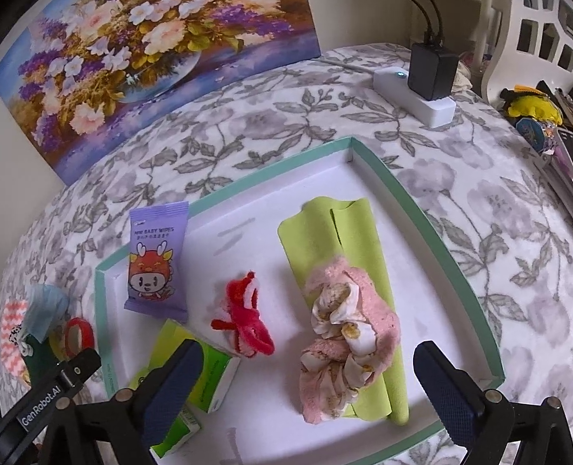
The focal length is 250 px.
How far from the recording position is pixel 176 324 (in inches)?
6.61

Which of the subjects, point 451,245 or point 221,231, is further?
point 221,231

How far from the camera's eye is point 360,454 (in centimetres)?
11.3

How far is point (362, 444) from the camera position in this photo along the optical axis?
0.119 m

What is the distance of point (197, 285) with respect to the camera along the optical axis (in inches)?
8.12

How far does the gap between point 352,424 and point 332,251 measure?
4.89 inches

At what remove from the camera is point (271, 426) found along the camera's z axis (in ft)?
0.457

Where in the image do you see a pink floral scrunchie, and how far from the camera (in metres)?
(347, 331), 0.120 metres

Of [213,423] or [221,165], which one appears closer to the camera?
[213,423]

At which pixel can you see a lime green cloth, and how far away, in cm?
(343, 232), 18.8 cm

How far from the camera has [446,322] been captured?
14.7 cm

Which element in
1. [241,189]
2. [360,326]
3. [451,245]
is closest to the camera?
[360,326]

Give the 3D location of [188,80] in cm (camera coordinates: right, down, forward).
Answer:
(-17.6, -27.4, 36.8)

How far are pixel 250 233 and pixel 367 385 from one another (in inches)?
6.01

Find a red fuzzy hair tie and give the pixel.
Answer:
(246, 319)

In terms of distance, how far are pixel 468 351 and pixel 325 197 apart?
6.50 inches

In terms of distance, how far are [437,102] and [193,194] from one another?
0.982 ft

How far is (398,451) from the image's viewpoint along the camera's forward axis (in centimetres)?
9.3

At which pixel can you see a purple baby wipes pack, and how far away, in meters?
(156, 261), 0.189 meters

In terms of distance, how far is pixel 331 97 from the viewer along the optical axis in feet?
0.997

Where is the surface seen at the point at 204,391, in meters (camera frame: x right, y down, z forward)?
(-0.058, 0.104, 0.139)

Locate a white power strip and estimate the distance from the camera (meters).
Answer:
(416, 97), 0.242 meters

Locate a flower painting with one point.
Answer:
[153,60]
